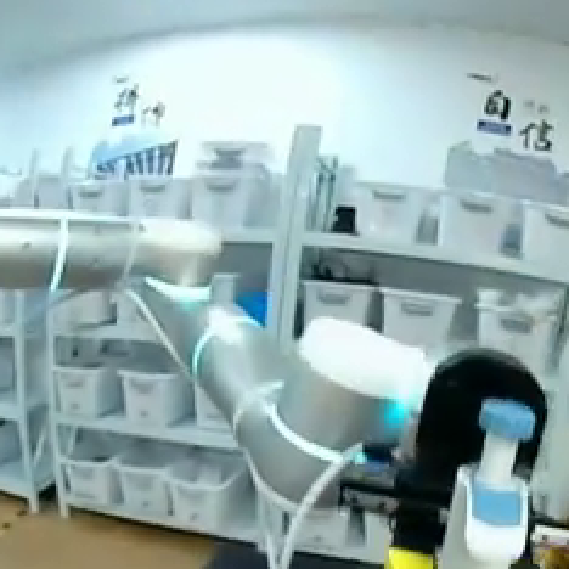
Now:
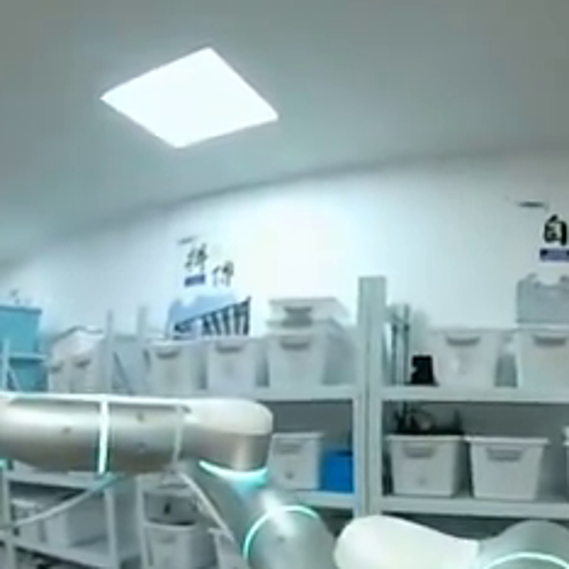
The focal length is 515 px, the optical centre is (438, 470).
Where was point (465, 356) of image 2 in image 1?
[389, 210]
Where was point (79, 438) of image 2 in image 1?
[37, 254]
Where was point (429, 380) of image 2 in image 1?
[350, 230]
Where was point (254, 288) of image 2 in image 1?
[182, 130]
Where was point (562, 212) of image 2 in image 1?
[508, 89]
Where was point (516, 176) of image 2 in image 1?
[469, 48]
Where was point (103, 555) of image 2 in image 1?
[11, 405]
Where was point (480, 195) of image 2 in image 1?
[428, 62]
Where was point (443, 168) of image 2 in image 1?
[396, 32]
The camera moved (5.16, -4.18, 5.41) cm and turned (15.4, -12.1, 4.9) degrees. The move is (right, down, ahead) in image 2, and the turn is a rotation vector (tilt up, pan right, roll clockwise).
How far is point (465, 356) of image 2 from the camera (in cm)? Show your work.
Same point in image 1: (389, 210)
Lens distortion: too large to triangulate
Depth by eye ≈ 190.0 cm
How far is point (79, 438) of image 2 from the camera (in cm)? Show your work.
Same point in image 1: (37, 254)
Lens distortion: too large to triangulate
Depth by eye ≈ 50.7 cm
